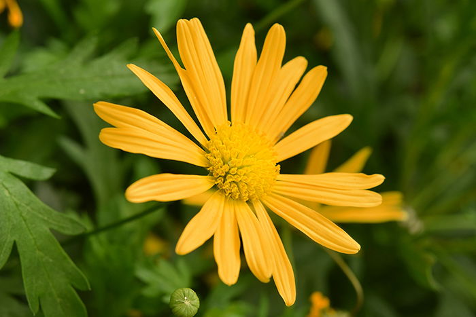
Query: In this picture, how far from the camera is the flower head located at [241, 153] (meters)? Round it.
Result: approximately 0.17 m
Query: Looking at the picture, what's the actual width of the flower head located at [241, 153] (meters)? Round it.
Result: approximately 0.06 m
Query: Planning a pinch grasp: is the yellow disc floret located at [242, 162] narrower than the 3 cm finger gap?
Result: yes
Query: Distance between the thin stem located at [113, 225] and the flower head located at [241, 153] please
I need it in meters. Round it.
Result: approximately 0.03 m
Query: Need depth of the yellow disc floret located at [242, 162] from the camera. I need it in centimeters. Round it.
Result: approximately 17 cm
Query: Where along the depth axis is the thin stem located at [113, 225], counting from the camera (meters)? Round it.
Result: approximately 0.16 m
